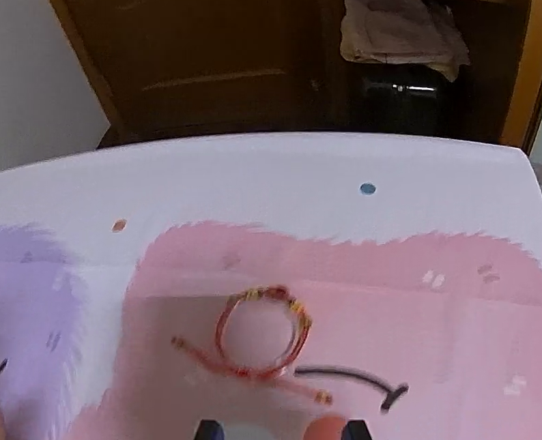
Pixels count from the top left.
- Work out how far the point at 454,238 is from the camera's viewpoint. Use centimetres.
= 29
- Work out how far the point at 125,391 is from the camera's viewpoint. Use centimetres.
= 25
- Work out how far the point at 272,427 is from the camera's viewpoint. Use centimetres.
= 22
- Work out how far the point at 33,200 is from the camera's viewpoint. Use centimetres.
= 41
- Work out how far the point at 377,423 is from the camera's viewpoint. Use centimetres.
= 21
